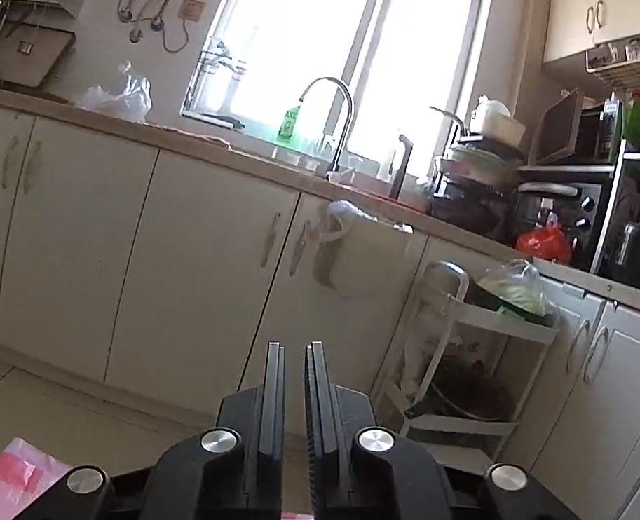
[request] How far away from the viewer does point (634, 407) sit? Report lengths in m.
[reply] 0.728 m
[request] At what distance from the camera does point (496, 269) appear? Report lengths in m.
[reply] 1.056 m
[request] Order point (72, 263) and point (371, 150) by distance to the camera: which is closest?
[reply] point (72, 263)
